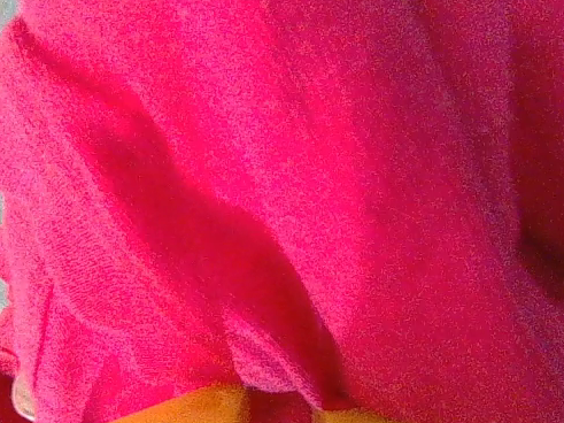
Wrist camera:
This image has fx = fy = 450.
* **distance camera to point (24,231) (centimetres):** 9.9
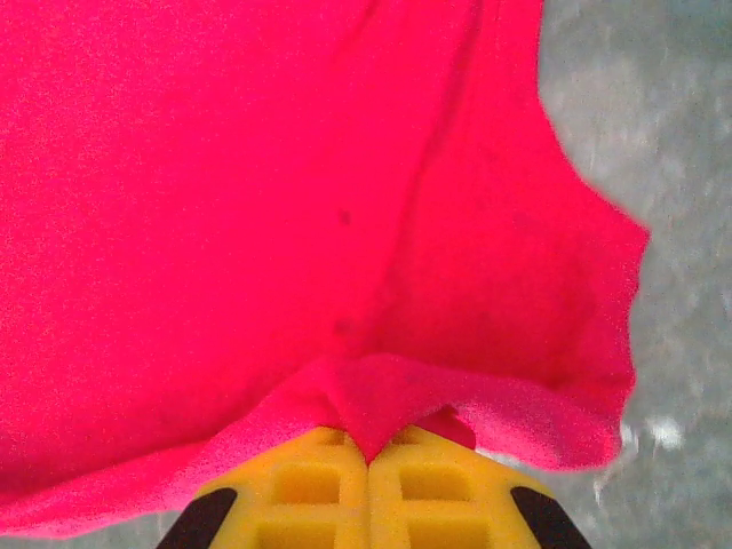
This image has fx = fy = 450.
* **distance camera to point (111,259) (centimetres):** 27.3
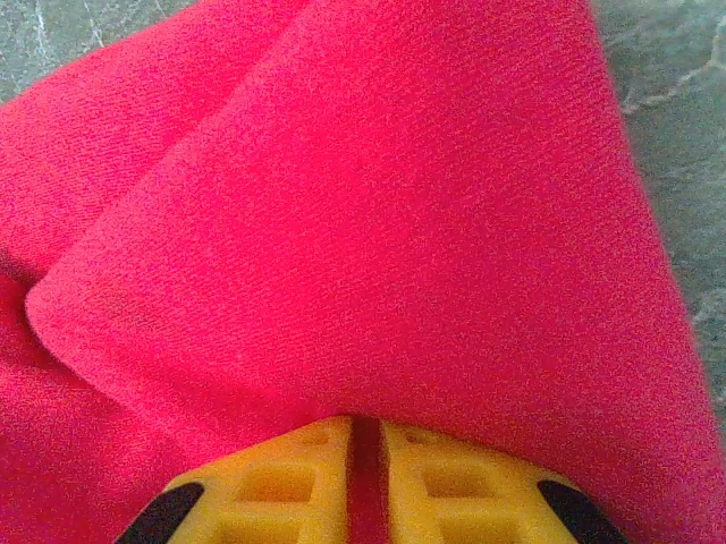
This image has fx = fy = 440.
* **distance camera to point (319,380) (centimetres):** 7.9
